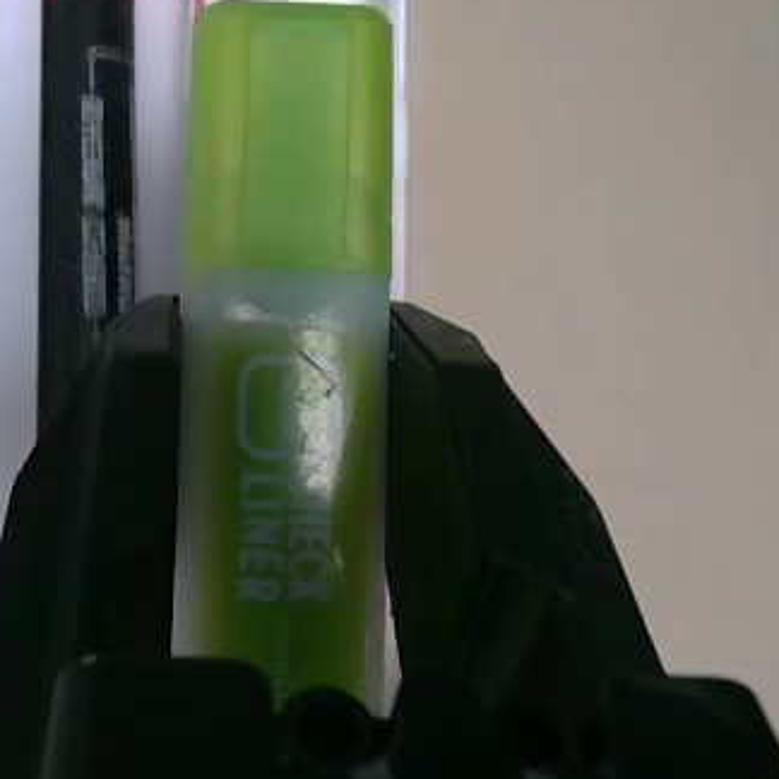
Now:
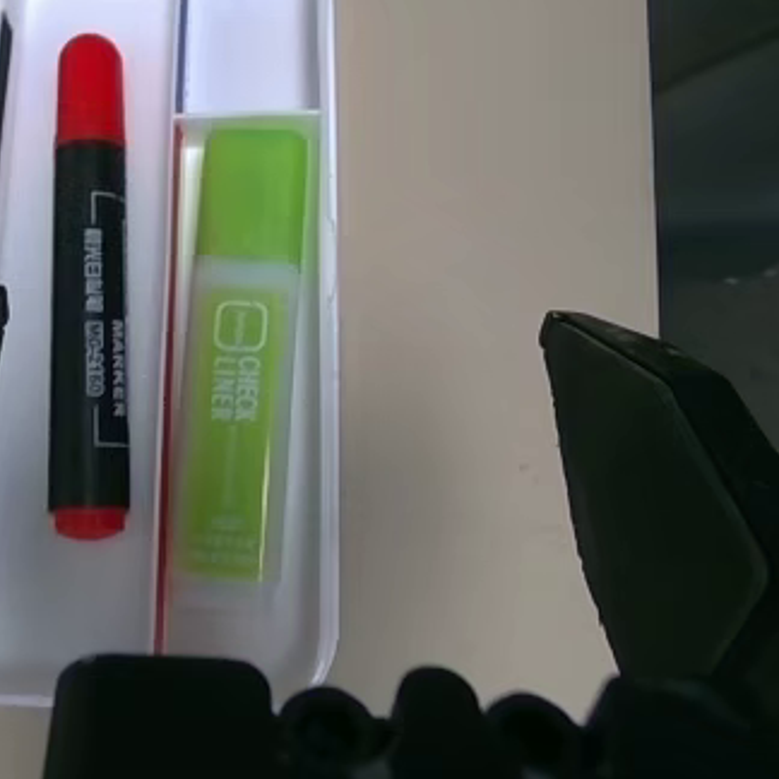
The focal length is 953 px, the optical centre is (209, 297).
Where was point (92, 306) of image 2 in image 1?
[91, 200]
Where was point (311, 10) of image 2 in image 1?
out of view
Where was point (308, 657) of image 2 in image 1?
hidden
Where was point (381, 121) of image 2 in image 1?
out of view
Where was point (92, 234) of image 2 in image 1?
[91, 104]
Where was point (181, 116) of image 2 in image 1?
out of view
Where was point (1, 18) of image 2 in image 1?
out of view
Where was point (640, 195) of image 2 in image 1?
out of view
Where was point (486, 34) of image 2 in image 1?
out of view
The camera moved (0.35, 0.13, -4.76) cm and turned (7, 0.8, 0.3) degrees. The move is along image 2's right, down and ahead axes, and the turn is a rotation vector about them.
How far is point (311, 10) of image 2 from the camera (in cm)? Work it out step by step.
Same point in image 1: out of view, so can't triangulate
Depth ≈ 24.6 cm
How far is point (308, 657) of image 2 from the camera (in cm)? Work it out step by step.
Same point in image 1: hidden, so can't triangulate
Depth ≈ 20.3 cm
